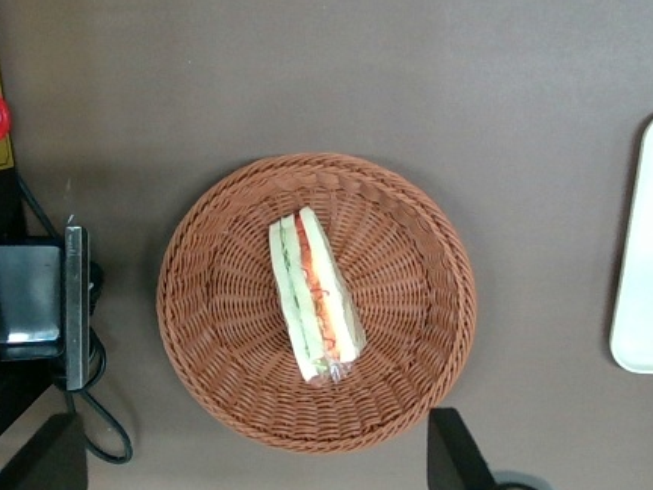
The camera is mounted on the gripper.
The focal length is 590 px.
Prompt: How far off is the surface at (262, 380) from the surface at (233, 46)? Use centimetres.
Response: I get 33.2 centimetres.

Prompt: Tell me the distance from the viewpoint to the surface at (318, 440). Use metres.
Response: Roughly 0.584 metres from the viewpoint.

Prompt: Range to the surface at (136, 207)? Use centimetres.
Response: 58.2 centimetres or so.

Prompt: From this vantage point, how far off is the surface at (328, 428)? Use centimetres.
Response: About 59.1 centimetres.

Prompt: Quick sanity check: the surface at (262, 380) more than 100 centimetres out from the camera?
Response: no

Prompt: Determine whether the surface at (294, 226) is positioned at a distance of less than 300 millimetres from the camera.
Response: no

